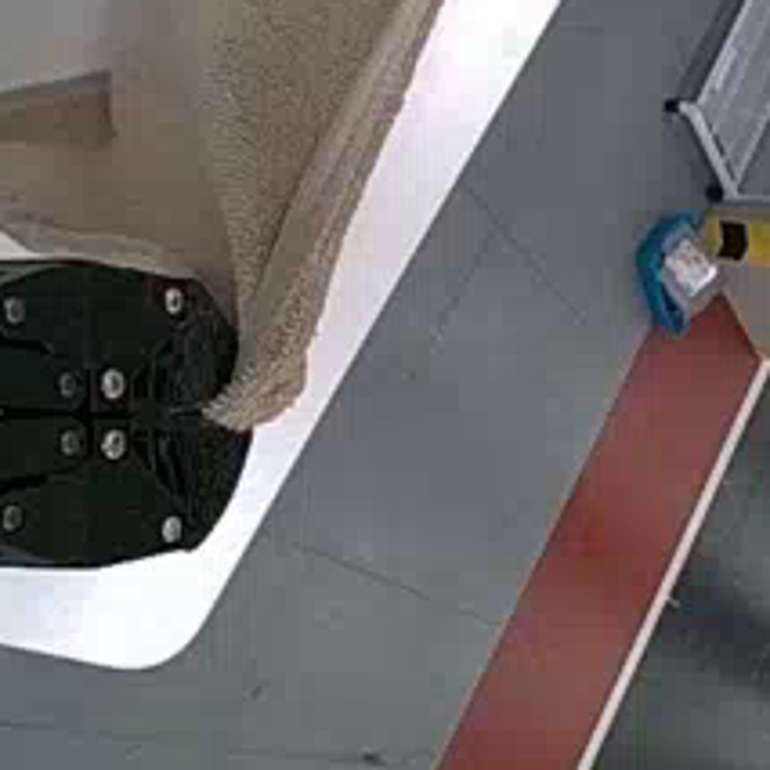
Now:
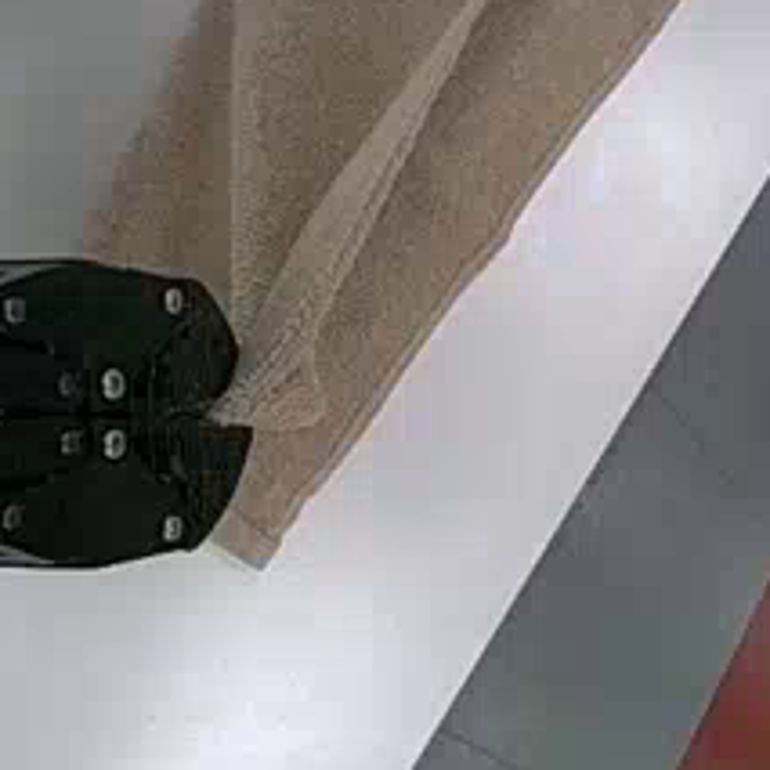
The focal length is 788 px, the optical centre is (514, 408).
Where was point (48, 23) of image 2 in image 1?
out of view
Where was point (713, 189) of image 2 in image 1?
[491, 41]
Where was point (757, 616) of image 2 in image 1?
[602, 435]
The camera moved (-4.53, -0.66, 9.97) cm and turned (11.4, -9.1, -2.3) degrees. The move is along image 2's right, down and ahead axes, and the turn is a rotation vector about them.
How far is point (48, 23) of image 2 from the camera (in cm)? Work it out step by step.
In image 1: out of view, so can't triangulate
Depth by eye ≈ 28.0 cm
